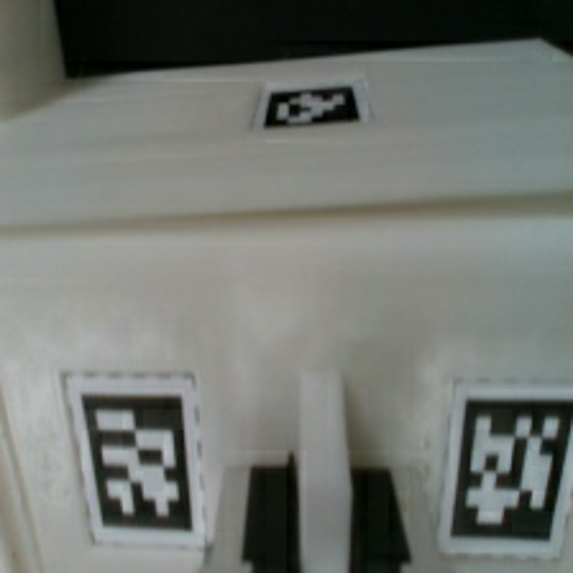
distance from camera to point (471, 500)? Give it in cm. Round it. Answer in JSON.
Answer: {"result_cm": 8}
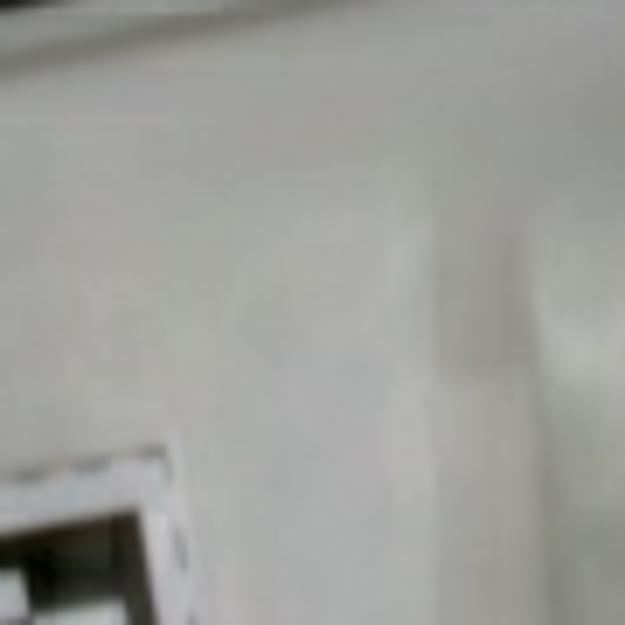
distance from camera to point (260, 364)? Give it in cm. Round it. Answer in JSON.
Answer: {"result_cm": 8}
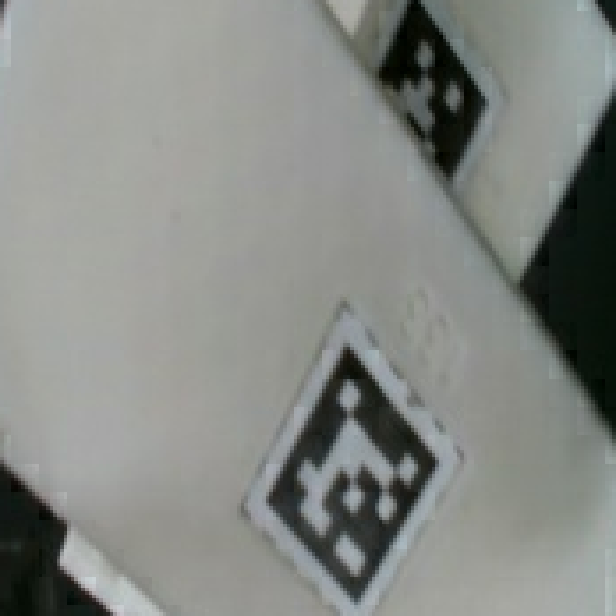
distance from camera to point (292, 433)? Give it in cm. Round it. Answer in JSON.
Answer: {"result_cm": 8}
